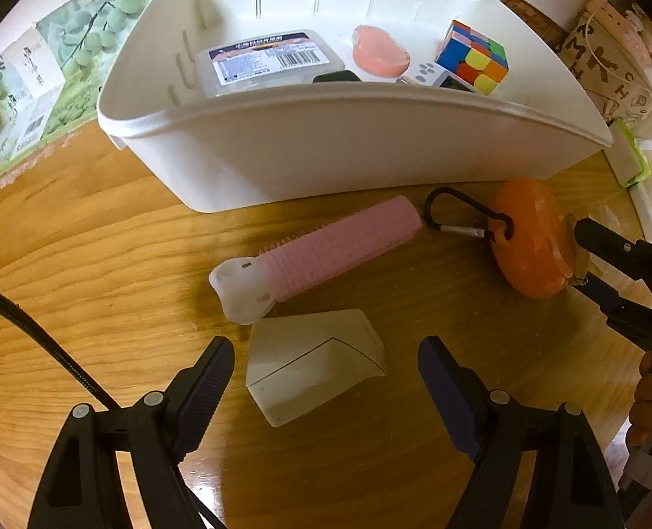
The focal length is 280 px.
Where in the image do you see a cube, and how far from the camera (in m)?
(473,57), 0.152 m

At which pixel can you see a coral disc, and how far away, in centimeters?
[380,51], 17.5 centimeters

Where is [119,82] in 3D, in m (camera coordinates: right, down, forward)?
(-0.075, -0.067, 0.065)

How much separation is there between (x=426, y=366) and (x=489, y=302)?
8.2cm

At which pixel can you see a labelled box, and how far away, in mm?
(268, 62), 132 mm

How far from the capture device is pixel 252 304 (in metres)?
0.109

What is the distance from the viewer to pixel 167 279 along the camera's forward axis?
0.429ft

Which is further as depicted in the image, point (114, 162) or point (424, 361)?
point (114, 162)

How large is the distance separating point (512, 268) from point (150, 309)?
0.194 metres

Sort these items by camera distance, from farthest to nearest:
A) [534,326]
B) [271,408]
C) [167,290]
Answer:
[534,326] → [167,290] → [271,408]

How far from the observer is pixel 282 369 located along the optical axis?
10.6 cm

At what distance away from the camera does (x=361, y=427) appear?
0.414ft

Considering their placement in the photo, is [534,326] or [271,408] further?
[534,326]

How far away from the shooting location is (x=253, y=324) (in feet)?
0.383

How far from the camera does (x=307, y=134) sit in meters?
0.090

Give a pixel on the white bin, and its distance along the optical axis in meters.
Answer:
(346, 152), 0.108 meters

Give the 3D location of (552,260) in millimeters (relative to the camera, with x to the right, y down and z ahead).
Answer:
(119, -2, 113)

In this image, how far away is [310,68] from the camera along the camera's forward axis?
0.447ft

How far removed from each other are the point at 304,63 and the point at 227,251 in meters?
0.119

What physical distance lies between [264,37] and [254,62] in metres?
0.035

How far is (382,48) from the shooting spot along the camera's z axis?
17.6cm
